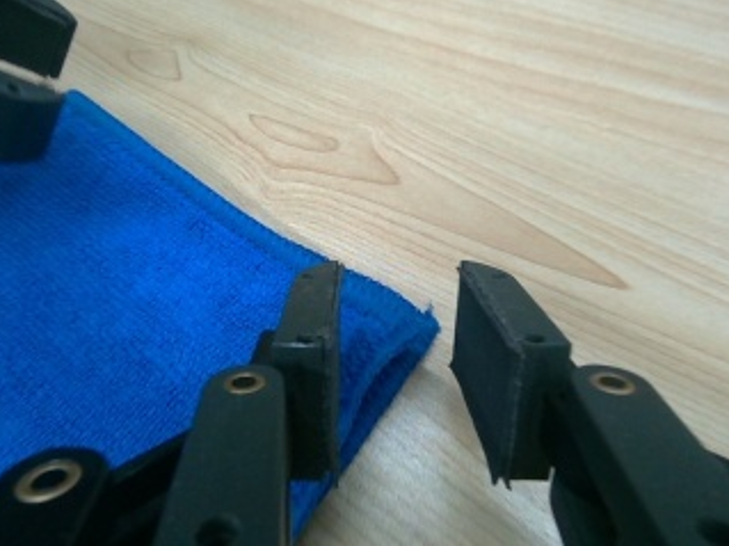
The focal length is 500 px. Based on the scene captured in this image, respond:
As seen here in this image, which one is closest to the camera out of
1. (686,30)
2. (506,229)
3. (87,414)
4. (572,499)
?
(572,499)

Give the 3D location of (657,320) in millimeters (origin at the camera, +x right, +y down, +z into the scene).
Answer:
(76, 13, 130)

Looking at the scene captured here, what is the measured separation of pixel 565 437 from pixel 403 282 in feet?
0.250

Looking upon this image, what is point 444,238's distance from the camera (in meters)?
0.146

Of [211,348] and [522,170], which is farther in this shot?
[522,170]

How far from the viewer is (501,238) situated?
145 mm

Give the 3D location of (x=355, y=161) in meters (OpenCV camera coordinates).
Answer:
(-0.003, -0.037, 0.164)

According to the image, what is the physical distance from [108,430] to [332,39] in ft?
0.533

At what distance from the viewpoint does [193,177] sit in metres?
0.155

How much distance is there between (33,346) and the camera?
115 millimetres

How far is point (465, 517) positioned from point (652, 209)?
10.3cm

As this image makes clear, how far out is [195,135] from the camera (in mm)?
174

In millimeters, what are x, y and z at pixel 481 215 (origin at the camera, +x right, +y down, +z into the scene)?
(35, -17, 150)

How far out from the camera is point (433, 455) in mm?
117

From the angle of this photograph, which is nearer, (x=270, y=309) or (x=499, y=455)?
(x=499, y=455)

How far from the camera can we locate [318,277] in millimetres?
93

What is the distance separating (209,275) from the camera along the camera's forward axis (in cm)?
12.8

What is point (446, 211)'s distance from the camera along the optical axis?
0.151 m

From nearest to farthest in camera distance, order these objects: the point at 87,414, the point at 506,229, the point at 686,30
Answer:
the point at 87,414 → the point at 506,229 → the point at 686,30

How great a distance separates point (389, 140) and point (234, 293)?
3.07 inches

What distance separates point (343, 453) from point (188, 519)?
7.2 cm

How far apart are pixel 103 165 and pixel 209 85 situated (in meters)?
0.053

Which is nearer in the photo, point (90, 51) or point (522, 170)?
point (522, 170)
